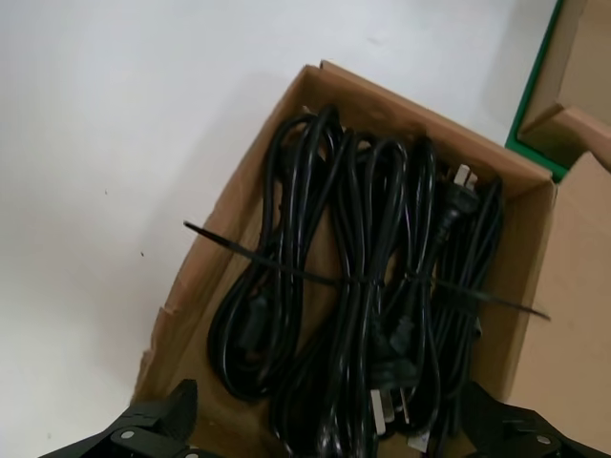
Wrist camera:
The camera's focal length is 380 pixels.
<question>How much distance separates the camera from the box at column 215, row 243 in cm? Roughly is fine.</question>
<answer>About 23 centimeters.</answer>
<question>I'd like to know the distance between pixel column 57, row 103 and the box at column 215, row 243. In cm, please. Roughly is fine.</question>
<answer>Roughly 17 centimeters.</answer>
<question>Taking 40 centimeters as the threshold, is pixel column 385, row 145 beyond it from the camera?</question>
<answer>no</answer>
<question>camera to pixel column 389, row 398 longer than camera to pixel column 292, row 136?</question>
<answer>no</answer>
<question>Tell me how far into the scene pixel column 151, row 65 sits, measured from the camera. In cm, please. Roughly is fine.</question>
<answer>Approximately 29 centimeters.</answer>
<question>What's the spatial distance between pixel column 151, row 65 and pixel column 385, row 145 in cm? Roughly is fine.</question>
<answer>Around 19 centimeters.</answer>
<question>What depth would a depth sensor at the camera report for pixel column 584, row 310 in cm? Roughly is fine.</question>
<answer>Maybe 25 centimeters.</answer>
